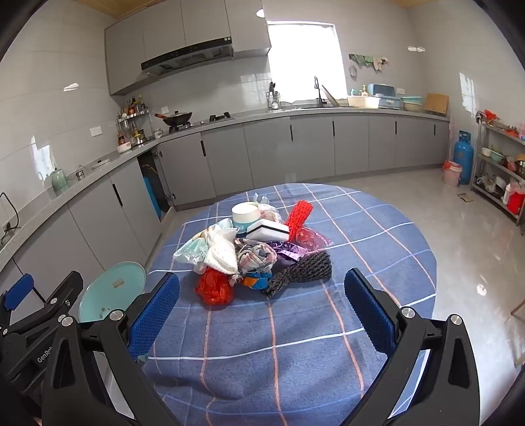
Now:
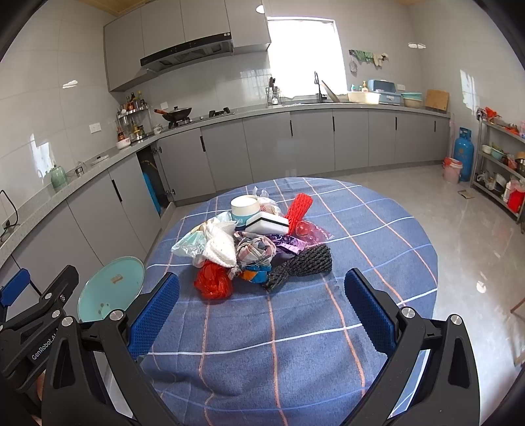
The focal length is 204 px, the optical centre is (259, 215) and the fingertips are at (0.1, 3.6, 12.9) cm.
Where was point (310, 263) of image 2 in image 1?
[310, 269]
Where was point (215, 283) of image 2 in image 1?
[216, 289]
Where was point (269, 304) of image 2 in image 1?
[270, 310]
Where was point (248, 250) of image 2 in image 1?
[249, 257]
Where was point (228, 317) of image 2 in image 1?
[229, 322]
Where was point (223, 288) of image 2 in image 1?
[224, 294]
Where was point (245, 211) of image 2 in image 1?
[246, 218]
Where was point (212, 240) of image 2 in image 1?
[213, 247]
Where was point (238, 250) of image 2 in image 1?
[239, 257]
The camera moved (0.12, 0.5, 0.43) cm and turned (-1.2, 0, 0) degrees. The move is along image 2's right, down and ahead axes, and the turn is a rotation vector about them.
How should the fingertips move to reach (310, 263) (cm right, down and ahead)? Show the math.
In image 1: (310, 269)
Lens distortion: small
With the camera's turn undone = (310, 269) rotated by (1.2, 0, 0) degrees = (310, 264)
Disparity in y = 264 − 263 = 1 px, too small to triangulate
Depth ≈ 29.2 cm
Right of the camera ≈ 7.6 cm
Down from the camera ≈ 7.2 cm
From the fingertips = (right, down, depth) − fingertips = (7.6, 7.2, 29.2) − (0.1, 3.6, 12.9) = (7.5, 3.6, 16.3) cm
Between the fingers? no
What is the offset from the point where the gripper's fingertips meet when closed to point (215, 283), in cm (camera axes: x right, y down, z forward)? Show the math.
In image 1: (216, 289)
Lens distortion: small
With the camera's turn undone = (216, 289) rotated by (1.2, 0, 0) degrees = (216, 284)
Disparity in x = 216 − 215 = 1 px, too small to triangulate
Depth ≈ 27.5 cm
Right of the camera ≈ -6.4 cm
Down from the camera ≈ 9.8 cm
From the fingertips = (right, down, depth) − fingertips = (-6.4, 9.8, 27.5) − (0.1, 3.6, 12.9) = (-6.5, 6.2, 14.6) cm
Between the fingers? no
